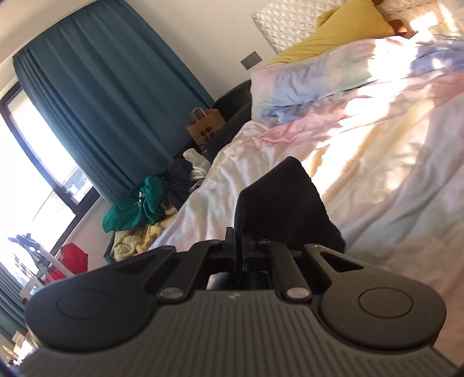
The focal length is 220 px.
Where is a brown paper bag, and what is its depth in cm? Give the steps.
Position in the image: (208, 121)
Edge pixels: (191, 135), (215, 109)
Size in the image = √((215 - 191)² + (135 - 109)²) = 35 px
Physical size ≈ 27.1 cm
Depth = focal length × physical size / size in the image = 220 × 27.1 / 35 = 170.3 cm
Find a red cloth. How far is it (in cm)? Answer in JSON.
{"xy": [74, 259], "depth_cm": 99.5}
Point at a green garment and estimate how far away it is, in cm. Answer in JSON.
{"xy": [142, 208], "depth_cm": 126.5}
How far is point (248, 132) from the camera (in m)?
0.765
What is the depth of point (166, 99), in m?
1.677
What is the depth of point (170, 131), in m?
1.689
